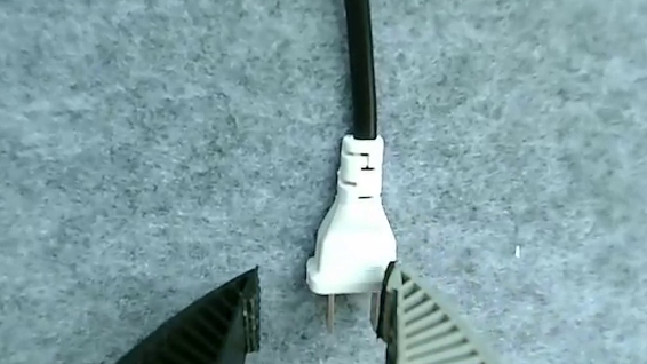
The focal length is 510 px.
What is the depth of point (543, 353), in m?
0.162
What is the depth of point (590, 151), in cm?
12.8
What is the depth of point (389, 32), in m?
0.111
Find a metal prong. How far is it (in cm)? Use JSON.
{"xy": [332, 298], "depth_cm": 14.2}
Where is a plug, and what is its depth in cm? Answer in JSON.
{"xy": [354, 238], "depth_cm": 12.9}
